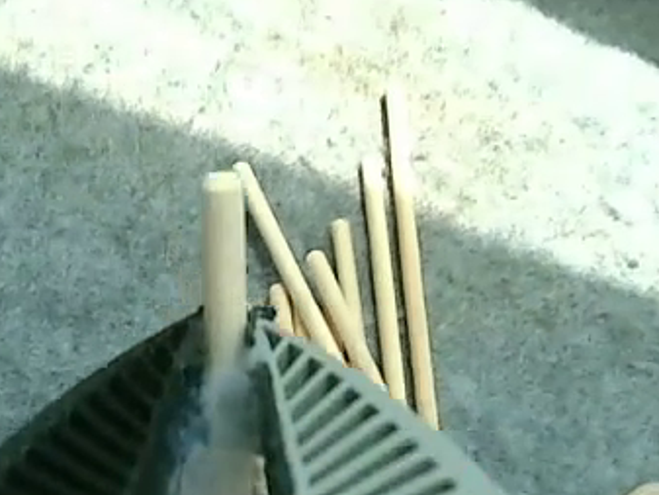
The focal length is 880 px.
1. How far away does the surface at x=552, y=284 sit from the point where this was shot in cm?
28.1 centimetres
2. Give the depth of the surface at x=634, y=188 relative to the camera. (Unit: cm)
29.9 centimetres
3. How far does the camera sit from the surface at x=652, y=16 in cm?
32.1 centimetres
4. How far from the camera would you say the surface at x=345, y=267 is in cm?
25.9 centimetres
